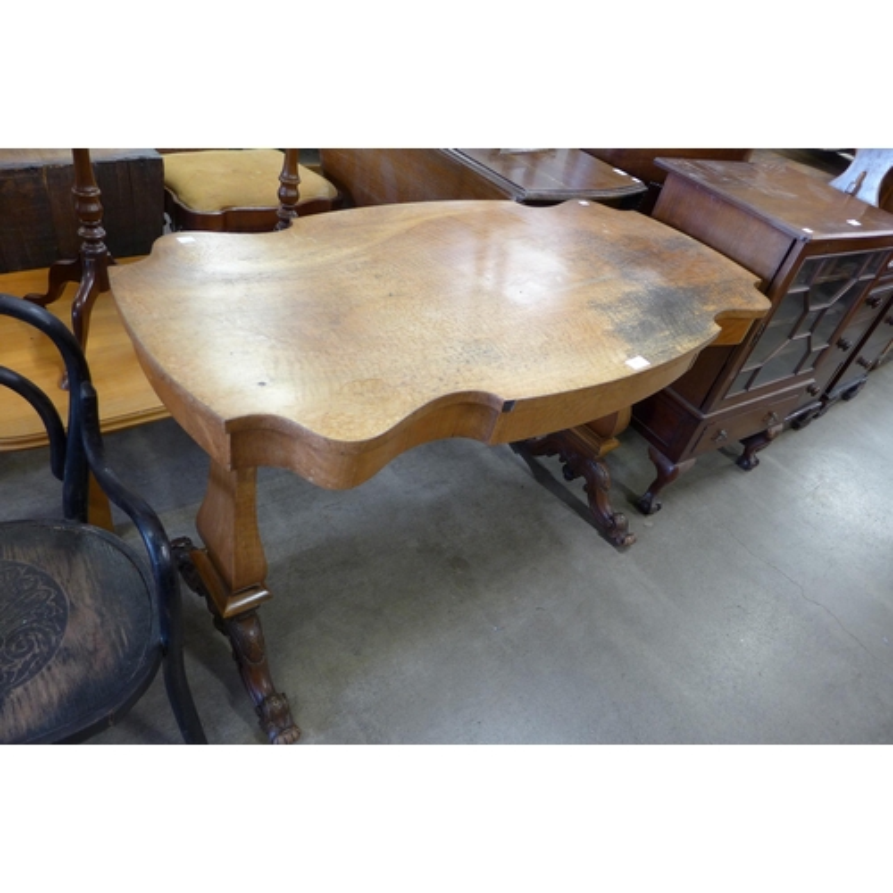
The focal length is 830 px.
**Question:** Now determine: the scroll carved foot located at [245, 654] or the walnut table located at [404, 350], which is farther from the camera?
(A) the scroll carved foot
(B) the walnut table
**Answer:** A

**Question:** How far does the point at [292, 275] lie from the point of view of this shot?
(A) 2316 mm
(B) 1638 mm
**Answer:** B

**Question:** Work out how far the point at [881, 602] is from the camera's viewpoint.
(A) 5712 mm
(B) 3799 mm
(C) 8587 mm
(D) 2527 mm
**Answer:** D

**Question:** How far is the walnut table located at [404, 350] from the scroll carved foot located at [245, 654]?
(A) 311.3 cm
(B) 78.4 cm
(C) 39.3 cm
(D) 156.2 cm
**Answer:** B

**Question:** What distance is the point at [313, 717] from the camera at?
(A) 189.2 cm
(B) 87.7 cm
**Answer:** A

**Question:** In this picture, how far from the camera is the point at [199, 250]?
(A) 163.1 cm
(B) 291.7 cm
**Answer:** A

